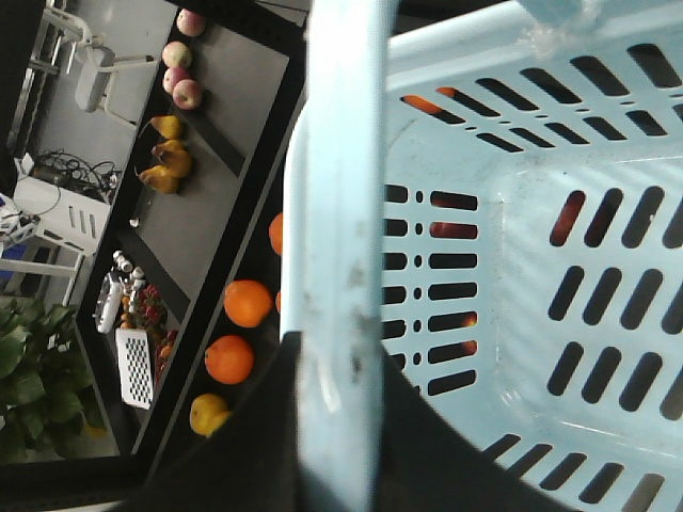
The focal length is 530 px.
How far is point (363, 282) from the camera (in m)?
0.08
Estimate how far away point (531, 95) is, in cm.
20.8
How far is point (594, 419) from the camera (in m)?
0.28
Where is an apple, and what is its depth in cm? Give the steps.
Position in the image: (188, 91)
Edges: (172, 94), (202, 94)
Size in pixels = 202 - 172 = 30 px
Physical size ≈ 7.9 cm
Distance from the camera = focal length × physical size / size in pixels = 530 × 7.9 / 30 = 139.6 cm
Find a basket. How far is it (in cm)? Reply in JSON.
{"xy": [529, 253], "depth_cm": 30.6}
